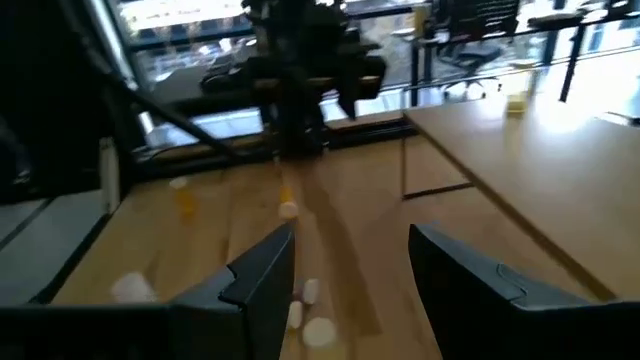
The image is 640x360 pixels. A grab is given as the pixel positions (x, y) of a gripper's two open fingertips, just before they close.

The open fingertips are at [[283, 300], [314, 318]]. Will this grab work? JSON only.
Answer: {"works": false, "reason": "misses"}

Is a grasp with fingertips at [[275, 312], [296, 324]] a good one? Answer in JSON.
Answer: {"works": false, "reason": "misses"}

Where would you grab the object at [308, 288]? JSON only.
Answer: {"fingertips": [[296, 309], [326, 281]]}

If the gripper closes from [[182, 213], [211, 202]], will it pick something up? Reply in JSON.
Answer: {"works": false, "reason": "misses"}

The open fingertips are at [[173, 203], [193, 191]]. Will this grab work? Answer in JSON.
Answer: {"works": true}

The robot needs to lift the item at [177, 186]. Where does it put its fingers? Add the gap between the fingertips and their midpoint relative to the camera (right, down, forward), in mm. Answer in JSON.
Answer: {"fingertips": [[169, 202], [196, 193]], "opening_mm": 46, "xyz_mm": [-246, 31, 555]}

